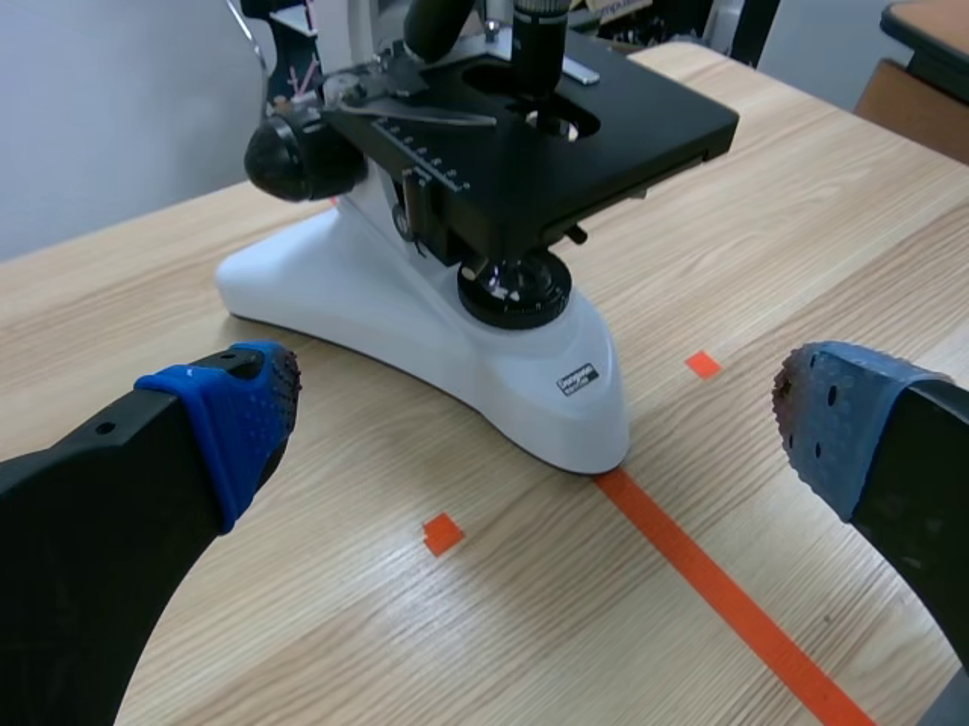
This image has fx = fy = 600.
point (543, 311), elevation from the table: 8.4 cm
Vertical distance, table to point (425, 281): 7.5 cm
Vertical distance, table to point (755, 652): 0.0 cm
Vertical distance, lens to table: 31.0 cm
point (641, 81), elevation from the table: 18.8 cm
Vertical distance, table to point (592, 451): 2.7 cm
